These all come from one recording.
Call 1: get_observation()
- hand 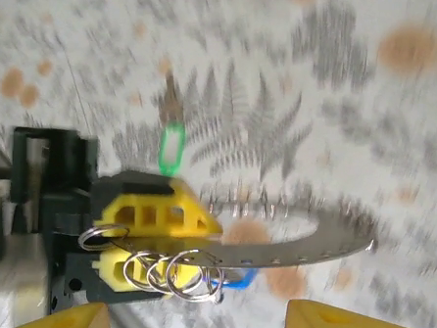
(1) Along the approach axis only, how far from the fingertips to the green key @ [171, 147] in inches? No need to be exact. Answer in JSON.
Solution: {"estimate_in": 11}
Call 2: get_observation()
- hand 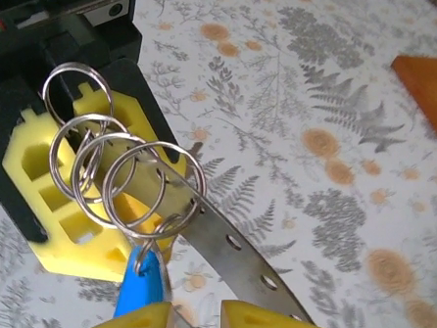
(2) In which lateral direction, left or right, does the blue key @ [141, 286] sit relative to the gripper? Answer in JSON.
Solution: {"estimate": "left"}
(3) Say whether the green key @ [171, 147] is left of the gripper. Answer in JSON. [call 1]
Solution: {"estimate": true}
